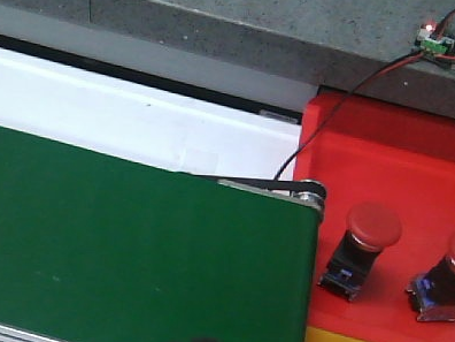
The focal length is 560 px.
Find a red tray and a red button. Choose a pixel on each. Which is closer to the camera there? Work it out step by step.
Red tray: pixel (369, 156), depth ~ 53.8 cm
Red button: pixel (375, 225), depth ~ 38.8 cm
Depths: 38.8 < 53.8
Closer: red button
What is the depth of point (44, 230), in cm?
36.6
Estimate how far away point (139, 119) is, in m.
0.54
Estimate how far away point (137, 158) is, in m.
0.51
